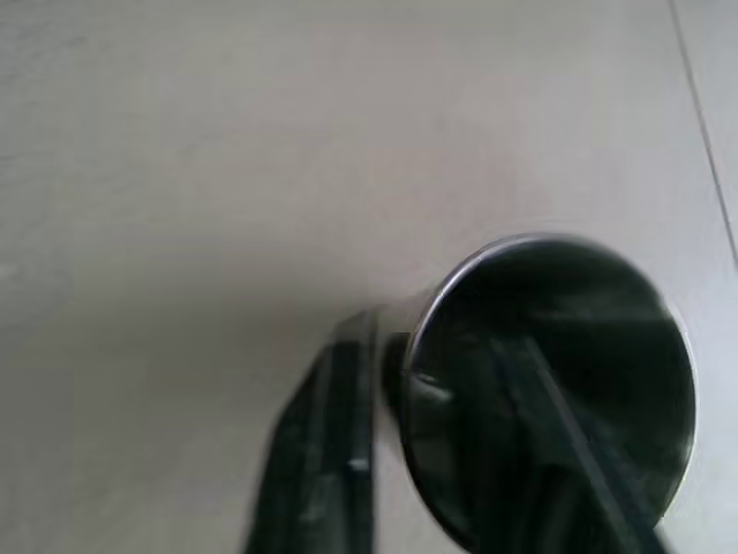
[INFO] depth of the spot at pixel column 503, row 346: 0.07 metres
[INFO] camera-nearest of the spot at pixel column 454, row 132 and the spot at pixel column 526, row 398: The spot at pixel column 526, row 398
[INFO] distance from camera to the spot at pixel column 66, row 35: 0.13 metres
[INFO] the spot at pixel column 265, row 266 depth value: 0.14 metres
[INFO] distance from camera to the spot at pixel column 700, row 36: 0.23 metres
